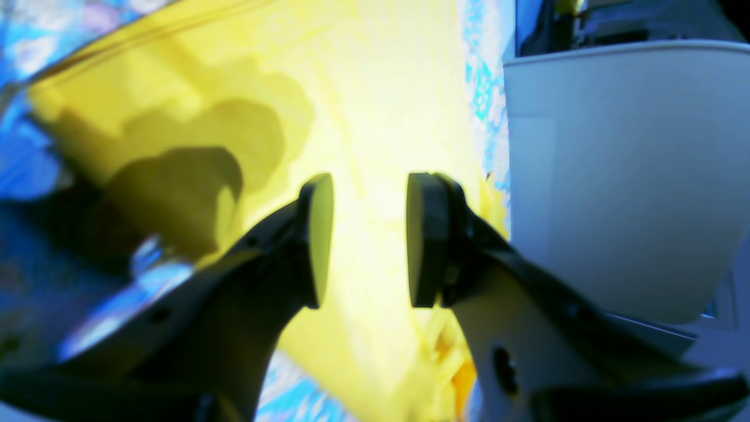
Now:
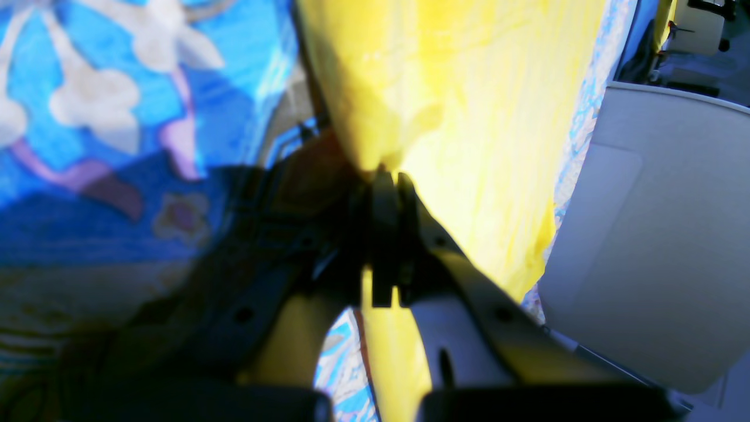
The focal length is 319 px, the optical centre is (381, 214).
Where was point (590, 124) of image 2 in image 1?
[500, 100]
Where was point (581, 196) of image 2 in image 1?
[518, 166]
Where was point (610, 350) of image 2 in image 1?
[594, 300]
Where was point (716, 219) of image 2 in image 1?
[635, 155]
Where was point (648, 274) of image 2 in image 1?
[598, 220]
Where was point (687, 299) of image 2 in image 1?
[639, 233]
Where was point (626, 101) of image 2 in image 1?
[527, 73]
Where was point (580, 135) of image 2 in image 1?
[494, 112]
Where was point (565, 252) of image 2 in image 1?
[523, 220]
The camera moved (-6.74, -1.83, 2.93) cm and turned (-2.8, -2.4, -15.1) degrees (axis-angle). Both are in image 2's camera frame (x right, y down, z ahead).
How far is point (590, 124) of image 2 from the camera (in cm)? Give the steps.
Match in image 1: (500, 100)
Lens distortion: small
With the camera's turn undone = (500, 100) rotated by (2.8, 2.4, 15.1) degrees = (546, 118)
Shift in x = 546 - 590 = -44 px
Pixels from centre = 546 - 381 = 165 px
Depth = (focal length * move right - pixels from centre * move ahead) / shift = (319 * (-6.74) - 165 * 2.93) / (-44) = (-2150.06 - 483.45) / (-44) = -2633.51 / (-44) = 59.9 cm
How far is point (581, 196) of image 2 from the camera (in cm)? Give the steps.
Match in image 1: (518, 166)
Lens distortion: small
With the camera's turn undone = (518, 166) rotated by (2.8, 2.4, 15.1) degrees = (545, 189)
Shift in x = 545 - 581 = -36 px
Pixels from centre = 545 - 381 = 164 px
Depth = (focal length * move right - pixels from centre * move ahead) / shift = (319 * (-6.74) - 164 * 2.93) / (-36) = (-2150.06 - 480.52) / (-36) = -2630.58 / (-36) = 73.1 cm
